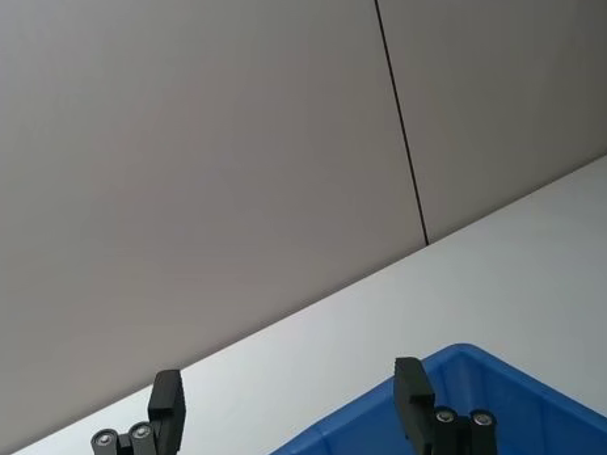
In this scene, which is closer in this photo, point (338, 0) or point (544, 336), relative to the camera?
point (544, 336)

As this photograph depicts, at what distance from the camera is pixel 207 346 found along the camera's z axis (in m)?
0.59

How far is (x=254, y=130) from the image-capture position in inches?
22.17

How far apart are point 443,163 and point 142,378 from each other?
1.498ft

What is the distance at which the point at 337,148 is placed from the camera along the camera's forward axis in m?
0.61

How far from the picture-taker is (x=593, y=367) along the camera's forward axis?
1.415 feet

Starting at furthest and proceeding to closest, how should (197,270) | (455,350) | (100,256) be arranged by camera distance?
1. (197,270)
2. (100,256)
3. (455,350)

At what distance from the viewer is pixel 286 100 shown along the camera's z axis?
572 millimetres

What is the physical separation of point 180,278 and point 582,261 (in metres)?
0.43

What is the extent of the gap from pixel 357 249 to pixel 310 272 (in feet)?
0.23

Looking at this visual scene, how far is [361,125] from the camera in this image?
24.52 inches

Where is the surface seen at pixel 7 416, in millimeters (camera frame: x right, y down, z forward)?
(-300, 192, 504)

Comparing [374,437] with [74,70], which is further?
[74,70]

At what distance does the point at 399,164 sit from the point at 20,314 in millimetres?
464

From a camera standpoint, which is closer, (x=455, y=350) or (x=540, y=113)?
(x=455, y=350)

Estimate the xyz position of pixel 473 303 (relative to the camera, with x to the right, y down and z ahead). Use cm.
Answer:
(17.4, 7.8, 55.0)

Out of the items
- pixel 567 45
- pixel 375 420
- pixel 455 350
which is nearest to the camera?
pixel 375 420

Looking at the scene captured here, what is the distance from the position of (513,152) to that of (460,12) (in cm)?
20.9

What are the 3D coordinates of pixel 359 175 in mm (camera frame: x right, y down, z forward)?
(68, -64, 637)

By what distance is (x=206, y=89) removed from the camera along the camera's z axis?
0.53m

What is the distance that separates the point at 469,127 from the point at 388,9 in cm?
19.4

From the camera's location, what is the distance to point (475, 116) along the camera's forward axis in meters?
0.69

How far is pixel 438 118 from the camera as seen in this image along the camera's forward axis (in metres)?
0.67
